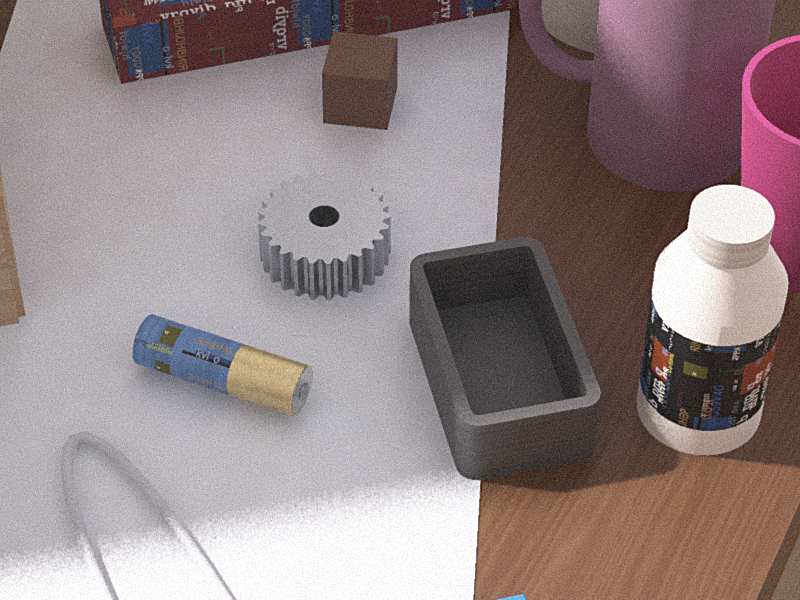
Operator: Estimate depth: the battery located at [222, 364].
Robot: Approximately 79.8 centimeters.
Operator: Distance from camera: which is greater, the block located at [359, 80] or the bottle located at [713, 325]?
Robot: It would be the block.
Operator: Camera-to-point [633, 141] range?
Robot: About 88.0 centimeters from the camera.
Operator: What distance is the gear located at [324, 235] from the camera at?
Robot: I'd estimate 84.2 centimeters.
